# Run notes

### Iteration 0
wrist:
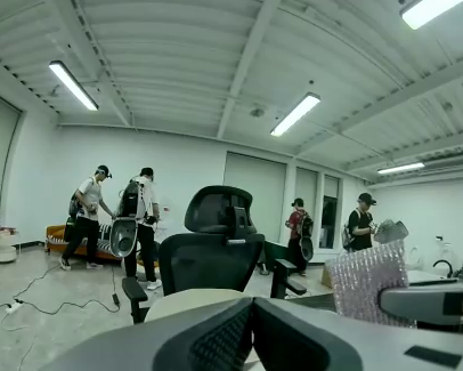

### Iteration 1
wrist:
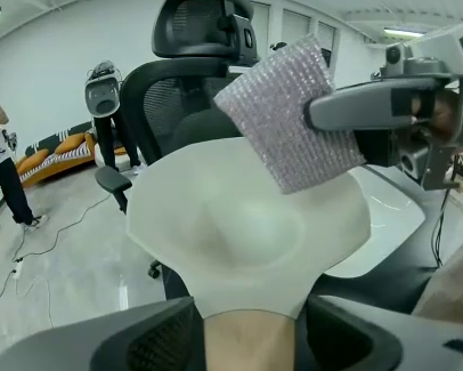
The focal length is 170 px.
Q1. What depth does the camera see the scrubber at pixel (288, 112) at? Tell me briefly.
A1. 0.4 feet or so.

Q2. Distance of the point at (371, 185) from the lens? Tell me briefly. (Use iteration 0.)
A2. 14.2 feet, roughly.

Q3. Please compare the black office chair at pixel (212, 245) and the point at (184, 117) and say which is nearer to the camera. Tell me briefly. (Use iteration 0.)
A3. Looks like the black office chair at pixel (212, 245).

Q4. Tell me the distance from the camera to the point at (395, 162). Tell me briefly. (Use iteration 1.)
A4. Roughly 0.4 feet.

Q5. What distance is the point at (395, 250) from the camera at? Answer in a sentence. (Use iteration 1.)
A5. It's 0.7 feet away.

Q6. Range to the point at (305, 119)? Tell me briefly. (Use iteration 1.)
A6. Estimated at 0.4 feet.

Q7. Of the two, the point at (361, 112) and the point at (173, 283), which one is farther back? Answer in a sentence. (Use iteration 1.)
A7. I think the point at (173, 283).

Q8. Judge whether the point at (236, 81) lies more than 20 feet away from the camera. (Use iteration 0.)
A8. no

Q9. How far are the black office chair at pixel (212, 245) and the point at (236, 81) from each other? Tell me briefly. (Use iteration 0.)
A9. ~6.9 feet

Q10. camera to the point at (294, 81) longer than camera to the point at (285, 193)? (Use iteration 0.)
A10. no

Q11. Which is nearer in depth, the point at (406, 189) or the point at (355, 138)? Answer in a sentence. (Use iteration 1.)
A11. The closer one is the point at (355, 138).

